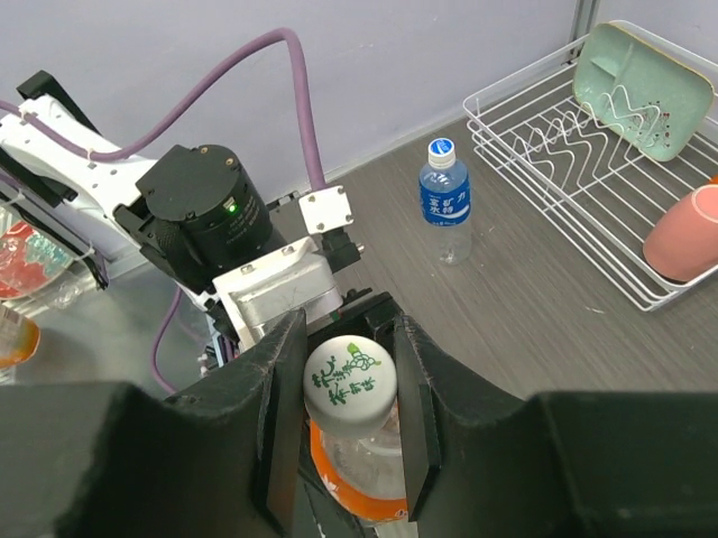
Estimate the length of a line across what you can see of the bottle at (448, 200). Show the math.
Real size ≈ 6.2 cm
Opposite edges: (421, 202), (470, 199)
Size in pixels = sqrt((470 - 421)^2 + (202 - 199)^2) = 49 px
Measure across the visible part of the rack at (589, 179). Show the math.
Real size ≈ 22.2 cm
Opposite edges: (552, 224), (661, 111)
Size in pixels = sqrt((661 - 552)^2 + (224 - 111)^2) = 157 px
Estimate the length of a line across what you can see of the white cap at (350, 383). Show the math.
Real size ≈ 2.9 cm
Opposite edges: (350, 335), (350, 437)
Size in pixels = 437 - 335 = 102 px
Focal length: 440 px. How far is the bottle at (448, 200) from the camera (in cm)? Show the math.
Distance = focal length * real size / size in pixels = 440 * 6.2 / 49 = 55.7 cm
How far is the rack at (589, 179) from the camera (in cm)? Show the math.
Distance = focal length * real size / size in pixels = 440 * 22.2 / 157 = 62.2 cm
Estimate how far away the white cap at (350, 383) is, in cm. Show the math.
Distance = focal length * real size / size in pixels = 440 * 2.9 / 102 = 12.5 cm
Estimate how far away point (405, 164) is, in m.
0.78
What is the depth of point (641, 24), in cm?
73.6
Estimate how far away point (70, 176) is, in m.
0.35
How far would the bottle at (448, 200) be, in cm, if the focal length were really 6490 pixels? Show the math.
Distance = focal length * real size / size in pixels = 6490 * 6.2 / 49 = 821.2 cm
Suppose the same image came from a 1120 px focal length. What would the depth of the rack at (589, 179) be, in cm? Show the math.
Distance = focal length * real size / size in pixels = 1120 * 22.2 / 157 = 158.4 cm
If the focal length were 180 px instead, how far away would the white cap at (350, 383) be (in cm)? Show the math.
Distance = focal length * real size / size in pixels = 180 * 2.9 / 102 = 5.1 cm
